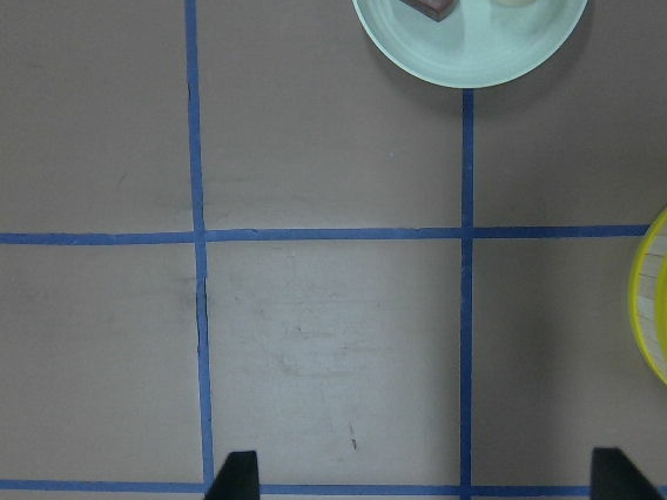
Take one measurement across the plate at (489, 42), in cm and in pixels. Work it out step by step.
Actual span ≈ 16.1 cm
Edge pixels: (369, 35), (567, 35)
Apparent span = 567 - 369 = 198 px
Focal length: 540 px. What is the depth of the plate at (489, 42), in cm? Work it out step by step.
Distance from the camera = focal length * actual span / apparent span = 540 * 16.1 / 198 = 43.9 cm
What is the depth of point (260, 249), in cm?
49.1
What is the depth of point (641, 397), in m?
0.490
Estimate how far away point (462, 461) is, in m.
0.501
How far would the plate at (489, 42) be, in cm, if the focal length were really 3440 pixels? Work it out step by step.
Distance from the camera = focal length * actual span / apparent span = 3440 * 16.1 / 198 = 279.7 cm
